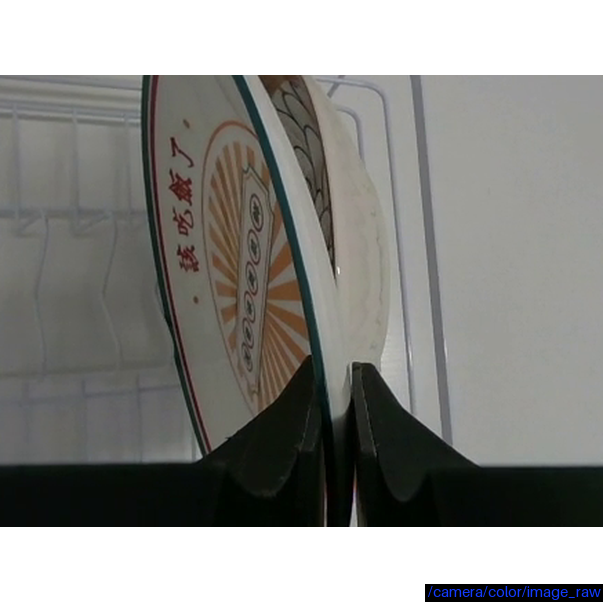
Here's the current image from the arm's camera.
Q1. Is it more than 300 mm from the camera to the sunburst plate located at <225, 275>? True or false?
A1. False.

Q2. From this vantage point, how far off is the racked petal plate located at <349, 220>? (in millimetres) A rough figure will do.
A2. 154

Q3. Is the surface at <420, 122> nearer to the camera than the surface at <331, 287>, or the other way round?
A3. surface at <331, 287>

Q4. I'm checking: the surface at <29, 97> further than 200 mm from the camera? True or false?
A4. True.

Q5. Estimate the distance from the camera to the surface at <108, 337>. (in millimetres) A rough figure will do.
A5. 351

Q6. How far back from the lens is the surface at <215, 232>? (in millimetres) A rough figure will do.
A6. 225

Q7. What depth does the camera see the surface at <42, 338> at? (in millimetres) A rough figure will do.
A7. 335

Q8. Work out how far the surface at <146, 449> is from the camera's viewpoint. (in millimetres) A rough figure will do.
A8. 351

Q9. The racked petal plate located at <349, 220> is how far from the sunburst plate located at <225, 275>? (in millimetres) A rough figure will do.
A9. 85

